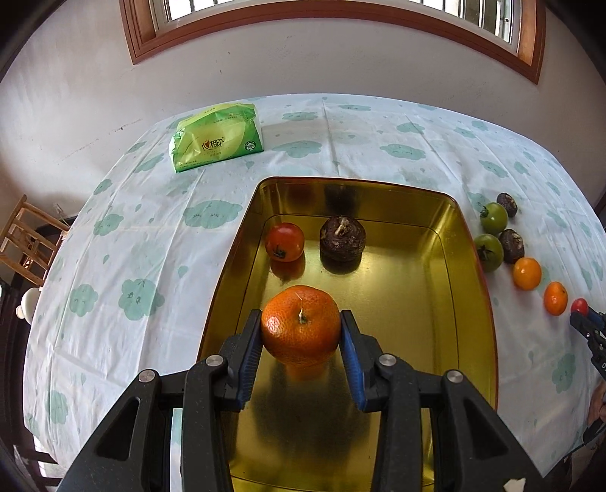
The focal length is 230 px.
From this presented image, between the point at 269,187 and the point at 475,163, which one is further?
the point at 475,163

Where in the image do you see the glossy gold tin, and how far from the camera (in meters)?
[469,242], 0.145 meters

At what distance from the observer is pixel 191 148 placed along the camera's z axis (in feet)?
0.899

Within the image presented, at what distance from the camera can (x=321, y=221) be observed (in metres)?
0.219

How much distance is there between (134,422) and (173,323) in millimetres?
142

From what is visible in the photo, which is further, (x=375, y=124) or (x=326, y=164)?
(x=375, y=124)

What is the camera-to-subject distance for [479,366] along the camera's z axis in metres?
0.108

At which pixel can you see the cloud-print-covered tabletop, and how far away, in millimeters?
(133, 246), 225 millimeters

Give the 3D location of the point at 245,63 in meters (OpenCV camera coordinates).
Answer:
(-0.176, -0.617, 0.536)

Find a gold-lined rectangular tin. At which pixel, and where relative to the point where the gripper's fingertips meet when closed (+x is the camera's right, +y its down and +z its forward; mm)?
(469,265), offset (129, -28, 14)

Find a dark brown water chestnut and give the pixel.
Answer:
(342, 238)

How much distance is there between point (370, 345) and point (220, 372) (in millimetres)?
56

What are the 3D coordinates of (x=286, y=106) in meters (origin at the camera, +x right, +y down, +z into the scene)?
(-0.030, -0.308, 0.406)

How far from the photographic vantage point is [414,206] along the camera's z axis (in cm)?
19.0

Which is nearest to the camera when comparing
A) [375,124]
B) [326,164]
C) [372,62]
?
[326,164]

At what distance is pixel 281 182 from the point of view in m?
0.193

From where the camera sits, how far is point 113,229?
246 mm

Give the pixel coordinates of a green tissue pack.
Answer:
[216, 138]

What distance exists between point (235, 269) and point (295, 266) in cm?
5.8

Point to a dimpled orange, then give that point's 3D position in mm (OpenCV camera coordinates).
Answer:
(301, 326), at (0, 28, 93)

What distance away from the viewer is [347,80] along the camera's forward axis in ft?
1.894

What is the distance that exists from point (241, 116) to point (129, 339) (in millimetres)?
296

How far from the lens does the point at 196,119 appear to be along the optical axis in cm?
26.1
